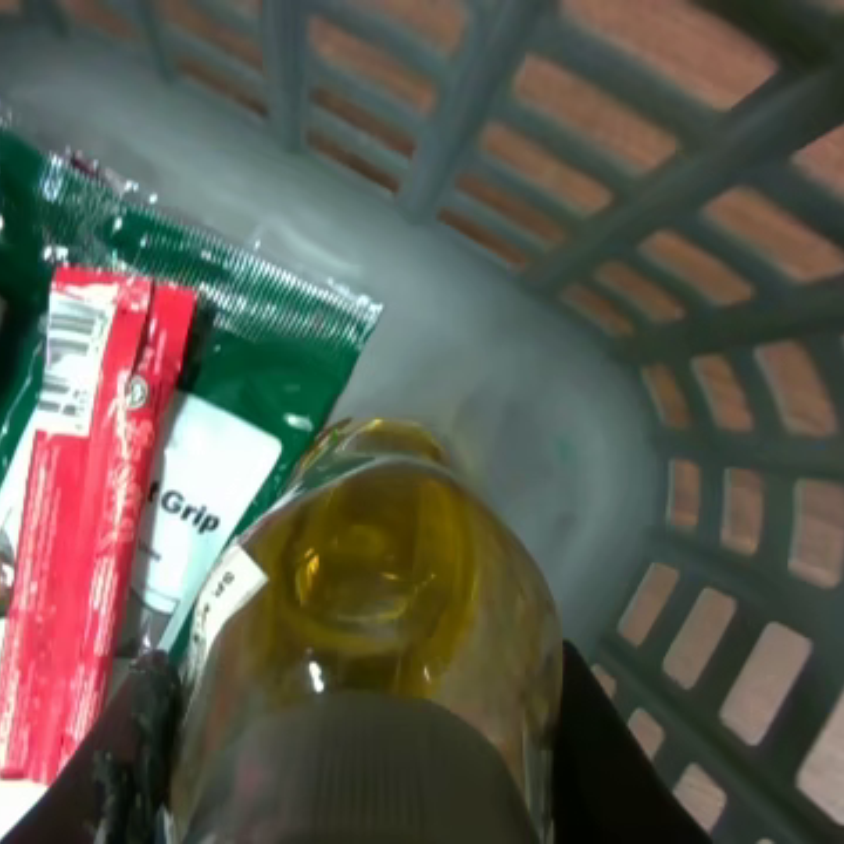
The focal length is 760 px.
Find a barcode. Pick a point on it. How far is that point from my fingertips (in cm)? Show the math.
Where the fingertips would meet: pixel (369, 692), depth ≈ 9.5 cm
Barcode: pixel (80, 317), depth ≈ 17.8 cm
Forward = object depth − fingertip depth = 17.8 − 9.5 = 8.3 cm
Right of the fingertips ≈ -6.9 cm
Down from the fingertips ≈ -5.8 cm
Total distance = √(forward² + right² + down²) = √(8.3² + (-6.9)² + (-5.8)²) = 12.3 cm
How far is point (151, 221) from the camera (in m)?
0.193
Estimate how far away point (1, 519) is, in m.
0.189
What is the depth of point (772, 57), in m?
0.084
